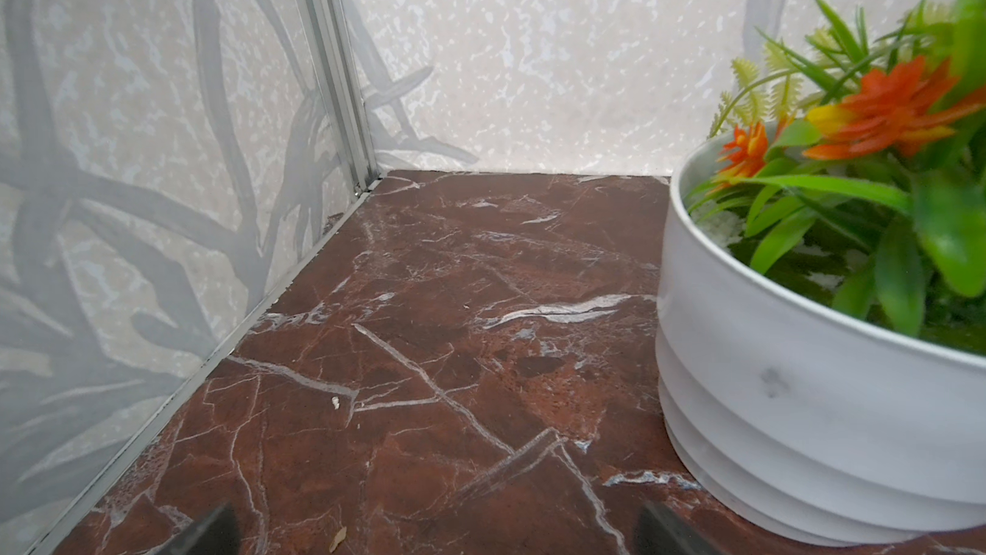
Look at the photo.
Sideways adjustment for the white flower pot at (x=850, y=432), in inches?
right by 4.1in
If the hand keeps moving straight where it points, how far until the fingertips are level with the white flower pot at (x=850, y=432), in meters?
0.015m
